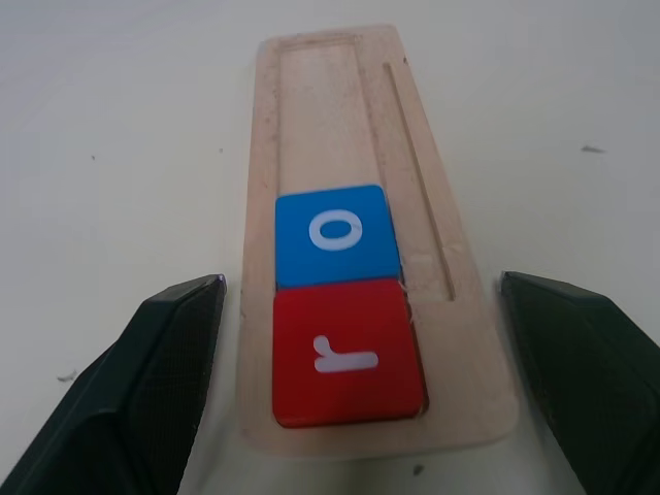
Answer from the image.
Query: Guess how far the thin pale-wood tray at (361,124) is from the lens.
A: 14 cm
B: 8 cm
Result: A
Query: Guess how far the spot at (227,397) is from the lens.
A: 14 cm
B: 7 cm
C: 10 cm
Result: C
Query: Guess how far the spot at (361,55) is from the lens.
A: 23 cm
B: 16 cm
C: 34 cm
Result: B
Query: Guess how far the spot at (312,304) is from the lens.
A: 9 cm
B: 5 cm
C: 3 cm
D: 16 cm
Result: A
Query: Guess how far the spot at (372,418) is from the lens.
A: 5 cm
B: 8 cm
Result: B
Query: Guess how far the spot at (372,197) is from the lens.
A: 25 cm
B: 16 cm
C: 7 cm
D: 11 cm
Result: D
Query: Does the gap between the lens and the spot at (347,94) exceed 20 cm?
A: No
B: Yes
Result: A
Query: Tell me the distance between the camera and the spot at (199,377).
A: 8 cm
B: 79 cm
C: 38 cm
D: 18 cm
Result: A
